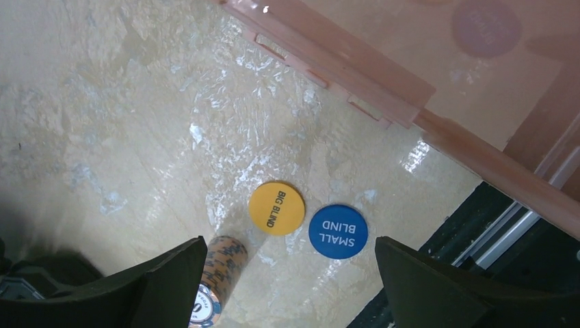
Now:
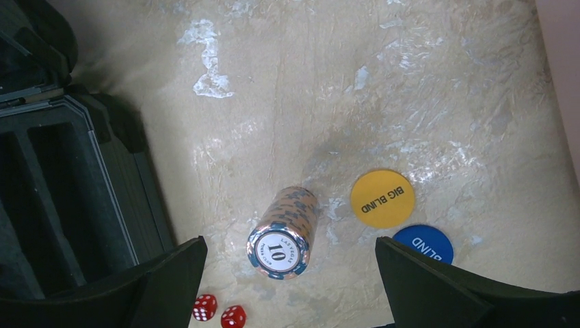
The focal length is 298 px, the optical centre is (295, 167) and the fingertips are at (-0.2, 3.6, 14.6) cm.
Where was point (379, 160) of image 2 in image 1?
[253, 181]
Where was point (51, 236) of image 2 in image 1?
out of view
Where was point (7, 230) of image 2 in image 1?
out of view
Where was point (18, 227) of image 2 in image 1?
out of view
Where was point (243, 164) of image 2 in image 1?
[169, 245]
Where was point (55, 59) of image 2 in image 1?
out of view
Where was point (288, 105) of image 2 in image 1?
[165, 184]
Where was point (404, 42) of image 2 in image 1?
[203, 90]
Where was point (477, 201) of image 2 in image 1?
[345, 164]
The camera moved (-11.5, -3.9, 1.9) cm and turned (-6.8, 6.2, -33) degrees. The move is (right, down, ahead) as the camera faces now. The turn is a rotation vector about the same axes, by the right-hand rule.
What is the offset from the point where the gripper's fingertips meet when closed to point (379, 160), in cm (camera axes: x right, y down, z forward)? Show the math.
In image 1: (253, 181)
Lens distortion: small
Without the rotation = (253, 181) rotated by (6.8, -6.2, 33) degrees = (230, 112)
Disparity in x = 230 - 379 = -149 px
Pixels from centre = 230 - 295 = -65 px
Depth = (focal length * move right - pixels from centre * move ahead) / disparity = (298 * (-11.5) - (-65) * 1.9) / (-149) = (-3427 - (-123.5)) / (-149) = -3303.5 / (-149) = 22.2 cm
Right of the camera = (x - centre x) * depth / focal length = (379 - 295) * 22.2 / 298 = 6.3 cm
Down from the camera = (y - centre y) * depth / focal length = (160 - 167) * 22.2 / 298 = -0.5 cm
From the fingertips = (right, down, depth) - fingertips = (6.3, -0.5, 22.2) - (-0.2, 3.6, 14.6) = (6.5, -4.1, 7.6) cm
Would the fingertips close on that exact spot? no
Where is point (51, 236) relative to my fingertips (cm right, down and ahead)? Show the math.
In image 1: out of view, so can't triangulate
Depth by eye ~ 26.4 cm
Right of the camera ~ -21.9 cm
Down from the camera ~ 6.2 cm
From the fingertips = (right, down, depth) - fingertips = (-21.9, 6.2, 26.4) - (-0.2, 3.6, 14.6) = (-21.7, 2.6, 11.8) cm
Would the fingertips close on that exact spot? no
